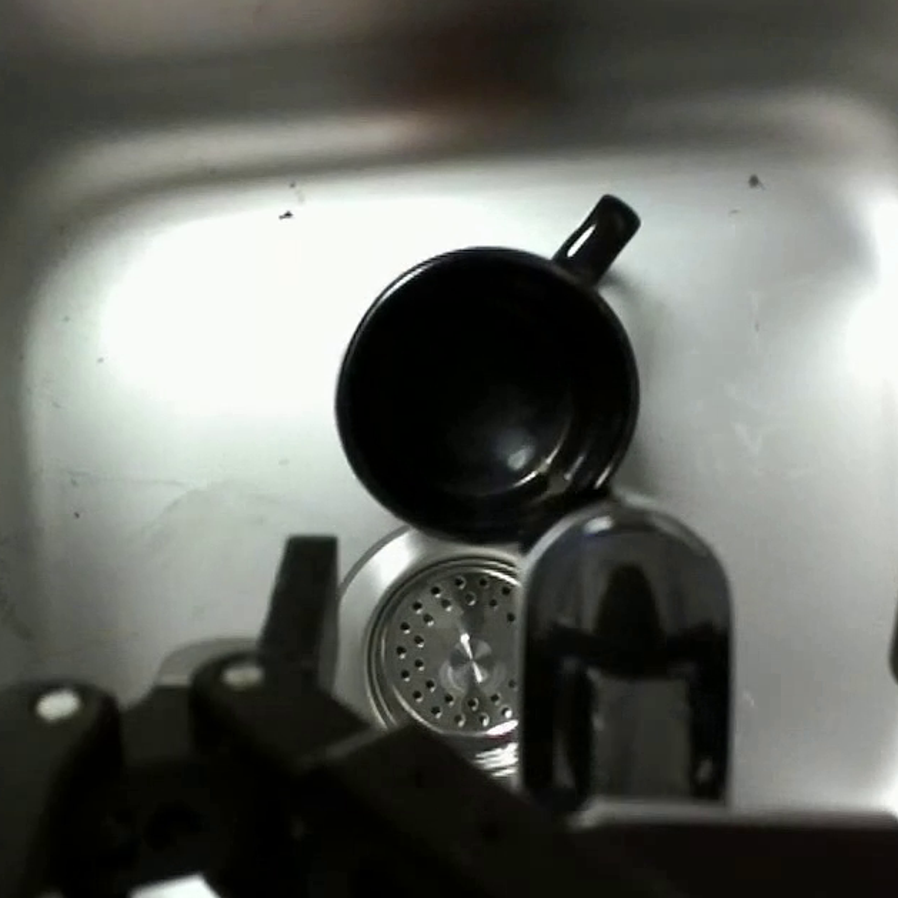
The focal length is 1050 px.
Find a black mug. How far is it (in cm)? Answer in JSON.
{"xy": [490, 377], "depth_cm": 38.1}
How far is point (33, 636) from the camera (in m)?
0.425
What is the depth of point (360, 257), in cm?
42.1
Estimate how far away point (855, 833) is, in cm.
9.6
